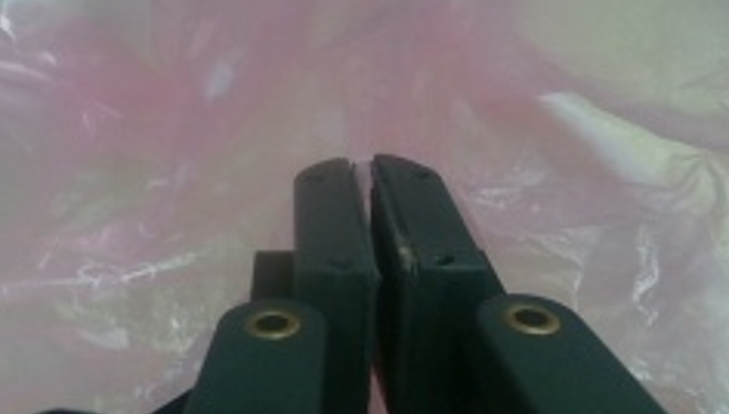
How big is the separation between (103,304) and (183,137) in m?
0.08

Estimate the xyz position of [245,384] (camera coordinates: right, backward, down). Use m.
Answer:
(-0.011, -0.061, 0.016)

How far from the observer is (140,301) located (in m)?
0.25

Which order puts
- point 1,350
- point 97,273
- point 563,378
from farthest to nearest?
point 97,273, point 1,350, point 563,378

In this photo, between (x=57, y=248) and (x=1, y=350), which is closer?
(x=1, y=350)

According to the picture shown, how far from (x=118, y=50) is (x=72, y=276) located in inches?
4.33

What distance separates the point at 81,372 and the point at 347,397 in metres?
0.18

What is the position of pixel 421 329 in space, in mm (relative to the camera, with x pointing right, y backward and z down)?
(6, -80, 14)

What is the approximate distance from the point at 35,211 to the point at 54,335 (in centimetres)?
5.3

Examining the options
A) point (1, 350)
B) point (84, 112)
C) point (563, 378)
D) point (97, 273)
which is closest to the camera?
point (563, 378)

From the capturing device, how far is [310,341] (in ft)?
0.23

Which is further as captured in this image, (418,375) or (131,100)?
(131,100)

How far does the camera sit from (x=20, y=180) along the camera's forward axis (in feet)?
0.85

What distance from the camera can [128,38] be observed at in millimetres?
302

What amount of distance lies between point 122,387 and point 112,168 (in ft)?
0.30

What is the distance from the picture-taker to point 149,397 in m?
0.23

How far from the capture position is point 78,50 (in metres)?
0.29

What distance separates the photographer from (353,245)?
3.39 inches

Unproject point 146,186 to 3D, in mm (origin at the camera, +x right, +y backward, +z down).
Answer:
(-92, -275, -8)

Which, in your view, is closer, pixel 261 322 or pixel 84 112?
pixel 261 322

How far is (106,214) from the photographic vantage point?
26.6 centimetres

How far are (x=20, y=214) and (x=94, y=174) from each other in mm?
33

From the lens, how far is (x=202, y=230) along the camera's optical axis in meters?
0.27
